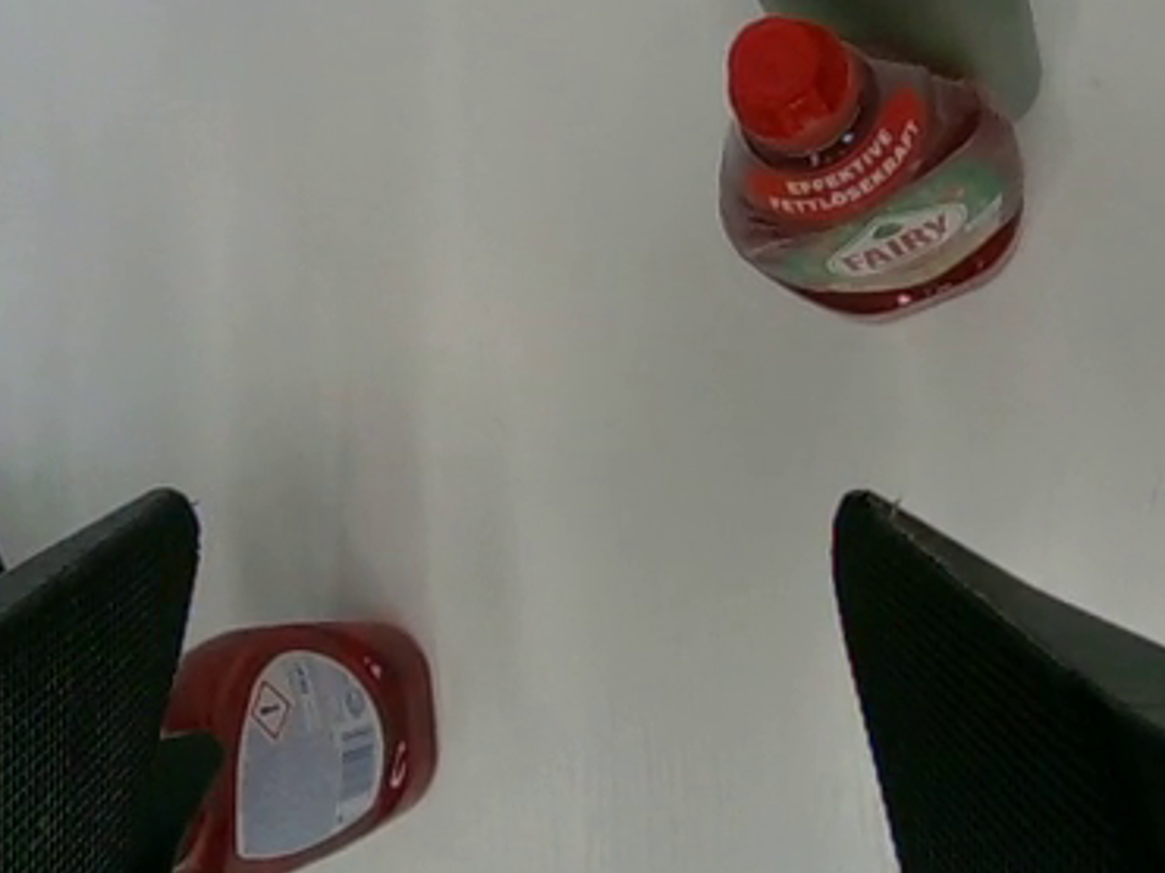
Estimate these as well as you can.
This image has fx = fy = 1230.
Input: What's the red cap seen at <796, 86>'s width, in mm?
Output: roughly 31 mm
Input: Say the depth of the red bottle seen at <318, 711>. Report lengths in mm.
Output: 466 mm, roughly.
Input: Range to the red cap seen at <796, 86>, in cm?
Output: The red cap seen at <796, 86> sits about 28.1 cm away.
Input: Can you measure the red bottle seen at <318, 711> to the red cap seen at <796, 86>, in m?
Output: Around 0.304 m, point to point.
